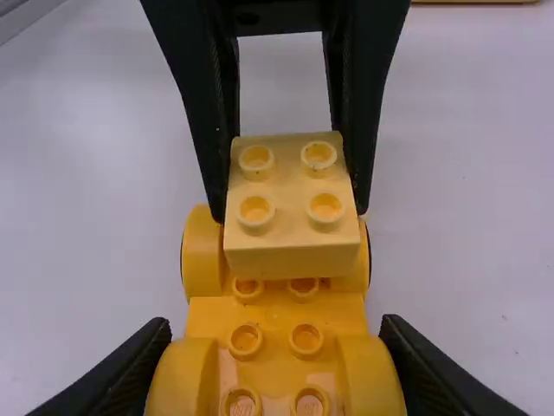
How far off are the gripper fingertips from the yellow block at (291, 217)? Measure in mm. Just the number.
36
